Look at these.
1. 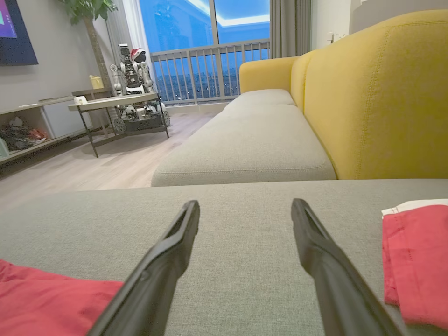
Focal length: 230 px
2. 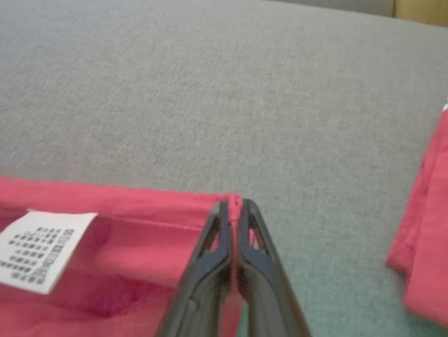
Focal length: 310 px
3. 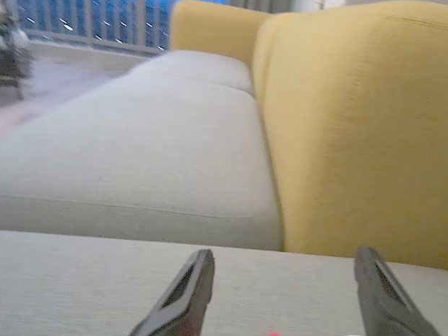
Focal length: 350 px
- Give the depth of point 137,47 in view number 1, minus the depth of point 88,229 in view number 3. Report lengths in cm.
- 293.5 cm.
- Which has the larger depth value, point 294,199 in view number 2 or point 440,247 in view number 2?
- Point 294,199 in view number 2.
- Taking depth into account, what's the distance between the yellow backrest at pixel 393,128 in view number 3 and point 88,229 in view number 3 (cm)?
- Roughly 46.2 cm.
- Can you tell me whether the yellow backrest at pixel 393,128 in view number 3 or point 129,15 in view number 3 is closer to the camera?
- The yellow backrest at pixel 393,128 in view number 3.
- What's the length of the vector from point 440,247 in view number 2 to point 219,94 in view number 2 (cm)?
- Roughly 16.9 cm.
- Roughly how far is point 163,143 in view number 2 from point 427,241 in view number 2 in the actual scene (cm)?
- Roughly 16.0 cm.
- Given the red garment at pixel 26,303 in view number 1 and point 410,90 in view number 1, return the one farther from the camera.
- Point 410,90 in view number 1.
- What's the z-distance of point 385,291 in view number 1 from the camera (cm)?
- Roughly 19.9 cm.
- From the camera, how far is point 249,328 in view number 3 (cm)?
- Roughly 29.2 cm.
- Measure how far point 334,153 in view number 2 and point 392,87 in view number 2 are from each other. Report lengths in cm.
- Roughly 9.1 cm.
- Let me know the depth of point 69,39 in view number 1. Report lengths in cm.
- Roughly 283.5 cm.
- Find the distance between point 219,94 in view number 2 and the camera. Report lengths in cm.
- Roughly 24.0 cm.
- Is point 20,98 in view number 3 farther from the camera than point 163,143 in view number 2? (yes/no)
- Yes.
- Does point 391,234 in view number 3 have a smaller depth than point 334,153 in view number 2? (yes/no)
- No.
